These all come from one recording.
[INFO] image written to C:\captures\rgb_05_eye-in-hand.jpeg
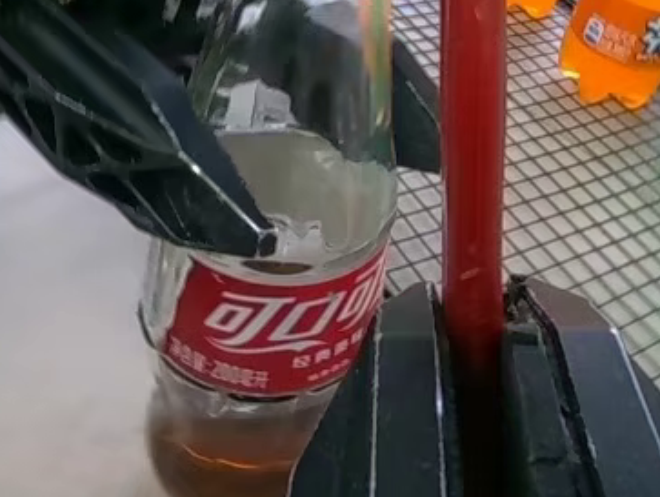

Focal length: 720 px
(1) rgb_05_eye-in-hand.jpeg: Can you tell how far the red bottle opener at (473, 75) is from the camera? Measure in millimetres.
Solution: 75 millimetres
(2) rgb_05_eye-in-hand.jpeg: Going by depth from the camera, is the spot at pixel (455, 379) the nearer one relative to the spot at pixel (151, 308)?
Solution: yep
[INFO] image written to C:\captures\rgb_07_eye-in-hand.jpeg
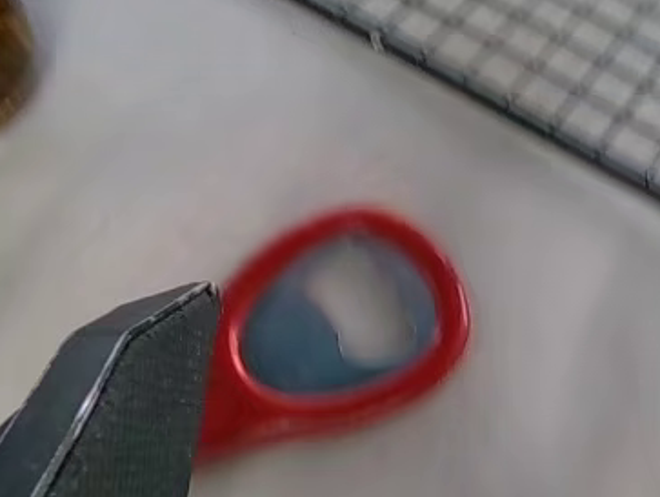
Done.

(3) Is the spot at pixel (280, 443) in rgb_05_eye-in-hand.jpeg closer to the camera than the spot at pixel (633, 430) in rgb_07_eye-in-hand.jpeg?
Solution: nope
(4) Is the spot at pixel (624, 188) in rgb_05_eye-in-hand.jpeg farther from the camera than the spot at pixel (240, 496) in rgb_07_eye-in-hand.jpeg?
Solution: yep
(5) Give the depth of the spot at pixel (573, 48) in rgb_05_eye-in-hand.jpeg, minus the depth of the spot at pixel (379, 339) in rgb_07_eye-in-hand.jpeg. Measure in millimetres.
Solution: 238 millimetres
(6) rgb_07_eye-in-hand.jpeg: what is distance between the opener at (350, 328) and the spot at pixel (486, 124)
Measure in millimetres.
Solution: 63 millimetres
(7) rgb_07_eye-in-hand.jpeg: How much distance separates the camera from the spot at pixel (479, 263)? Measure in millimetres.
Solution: 155 millimetres
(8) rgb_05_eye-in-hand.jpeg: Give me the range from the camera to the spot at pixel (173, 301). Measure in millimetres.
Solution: 149 millimetres
